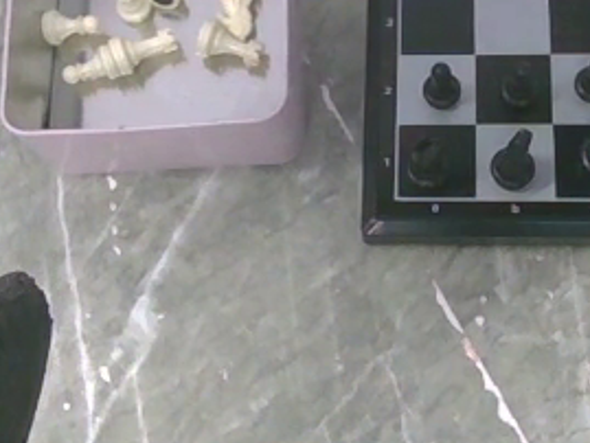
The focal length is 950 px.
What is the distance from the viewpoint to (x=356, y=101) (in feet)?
1.358

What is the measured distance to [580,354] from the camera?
0.372m

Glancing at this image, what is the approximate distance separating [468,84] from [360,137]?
0.052 metres

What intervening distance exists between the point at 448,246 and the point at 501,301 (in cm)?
3.1

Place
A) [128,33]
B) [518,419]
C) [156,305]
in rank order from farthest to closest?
[128,33] → [156,305] → [518,419]

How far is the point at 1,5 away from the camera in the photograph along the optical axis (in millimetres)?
451

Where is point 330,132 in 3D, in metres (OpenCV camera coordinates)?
(0.016, -0.039, 0.412)

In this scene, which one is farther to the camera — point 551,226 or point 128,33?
point 128,33

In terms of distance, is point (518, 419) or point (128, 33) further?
point (128, 33)

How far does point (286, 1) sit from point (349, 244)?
0.103m

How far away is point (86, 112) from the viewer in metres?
0.429

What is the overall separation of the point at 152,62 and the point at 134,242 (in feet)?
0.276

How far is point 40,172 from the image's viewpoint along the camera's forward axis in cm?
42.5

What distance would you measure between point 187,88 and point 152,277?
8.7cm

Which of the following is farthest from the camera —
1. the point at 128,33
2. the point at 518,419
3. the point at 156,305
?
the point at 128,33

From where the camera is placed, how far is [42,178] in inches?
16.69

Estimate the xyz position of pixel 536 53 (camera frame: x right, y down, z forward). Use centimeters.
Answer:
(10.2, -7.1, 39.0)

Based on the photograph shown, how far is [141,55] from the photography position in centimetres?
42.4

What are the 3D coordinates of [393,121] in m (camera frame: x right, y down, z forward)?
(0.041, -0.042, 0.391)

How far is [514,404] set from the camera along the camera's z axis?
14.59 inches

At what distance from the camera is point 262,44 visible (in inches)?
16.53

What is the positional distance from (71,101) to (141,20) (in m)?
0.049
